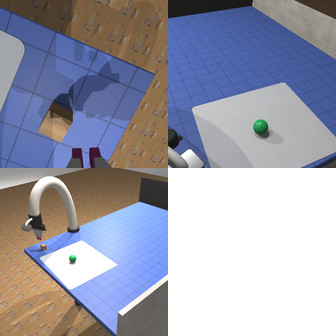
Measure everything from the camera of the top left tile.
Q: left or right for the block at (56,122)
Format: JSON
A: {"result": "left"}
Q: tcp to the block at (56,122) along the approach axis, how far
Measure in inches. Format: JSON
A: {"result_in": 1.3}
